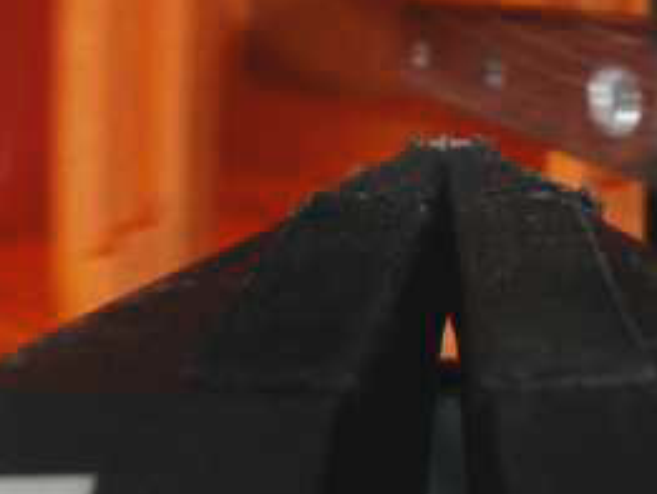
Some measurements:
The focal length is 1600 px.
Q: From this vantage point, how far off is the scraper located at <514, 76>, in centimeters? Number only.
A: 28
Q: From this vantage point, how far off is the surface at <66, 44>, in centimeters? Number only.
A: 23
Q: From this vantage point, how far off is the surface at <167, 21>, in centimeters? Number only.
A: 23
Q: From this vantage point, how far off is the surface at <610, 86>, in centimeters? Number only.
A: 25
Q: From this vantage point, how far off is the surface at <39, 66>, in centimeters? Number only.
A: 26
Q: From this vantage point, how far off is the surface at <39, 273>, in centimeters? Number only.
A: 27
